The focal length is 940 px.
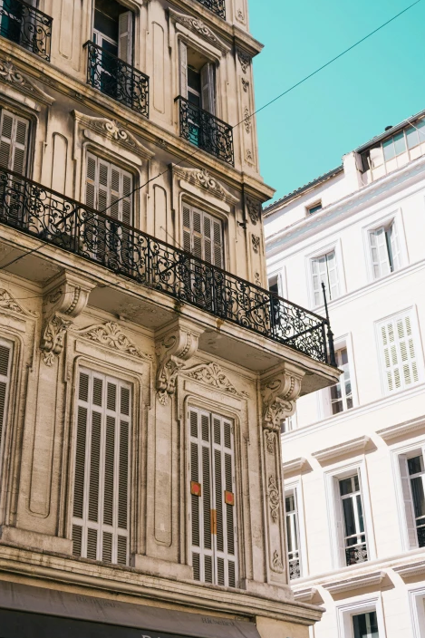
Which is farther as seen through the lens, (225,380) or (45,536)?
(225,380)

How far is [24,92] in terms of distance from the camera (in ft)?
44.4

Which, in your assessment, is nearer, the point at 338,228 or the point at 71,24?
the point at 71,24

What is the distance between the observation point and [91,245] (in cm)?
1274

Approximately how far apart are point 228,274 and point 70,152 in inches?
117

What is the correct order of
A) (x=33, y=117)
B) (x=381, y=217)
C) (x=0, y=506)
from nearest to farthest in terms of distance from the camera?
(x=0, y=506)
(x=33, y=117)
(x=381, y=217)

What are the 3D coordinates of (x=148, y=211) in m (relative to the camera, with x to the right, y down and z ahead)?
(-1.00, -1.66, 14.48)

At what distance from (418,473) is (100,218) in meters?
10.00

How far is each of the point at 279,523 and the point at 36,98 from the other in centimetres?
720

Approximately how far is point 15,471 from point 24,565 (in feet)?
4.05

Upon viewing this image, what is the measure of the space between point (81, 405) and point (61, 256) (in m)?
1.97

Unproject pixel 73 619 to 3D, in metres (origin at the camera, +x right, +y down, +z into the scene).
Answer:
(-1.51, 3.28, 10.23)

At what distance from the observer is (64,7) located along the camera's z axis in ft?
48.7

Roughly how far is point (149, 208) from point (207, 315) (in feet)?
7.12

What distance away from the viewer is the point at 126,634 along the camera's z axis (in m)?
10.7

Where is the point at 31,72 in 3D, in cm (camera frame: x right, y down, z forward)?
(-267, -363, 1374)

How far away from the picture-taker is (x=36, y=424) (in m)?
11.5

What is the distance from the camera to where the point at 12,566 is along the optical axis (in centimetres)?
1013

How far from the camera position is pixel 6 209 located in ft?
39.3

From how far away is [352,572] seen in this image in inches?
768

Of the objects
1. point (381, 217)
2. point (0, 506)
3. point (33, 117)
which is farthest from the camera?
point (381, 217)

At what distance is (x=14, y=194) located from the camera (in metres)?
12.5
